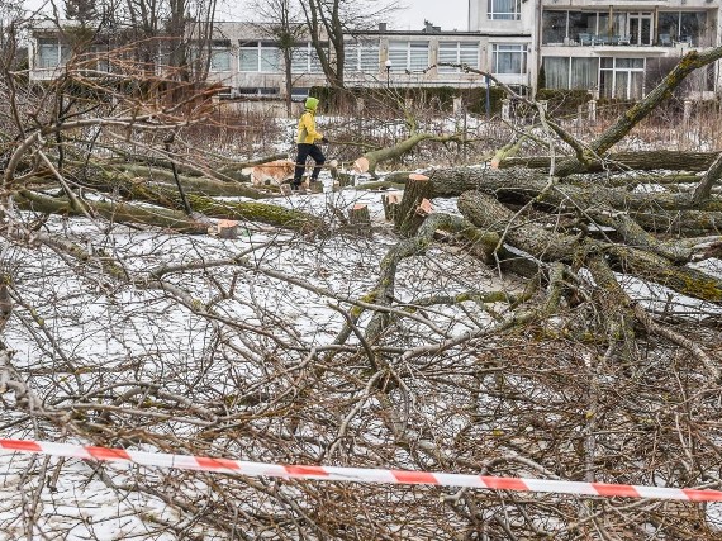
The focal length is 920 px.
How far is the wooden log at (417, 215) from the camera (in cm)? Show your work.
Edges: (431, 201), (400, 235)
Actual span ≈ 38.4 cm
Span in the image = √((431 - 400)² + (235 - 201)²) = 46 px
Distance from the camera = focal length · actual span / span in the image = 920 · 38.4 / 46 = 768.0 cm
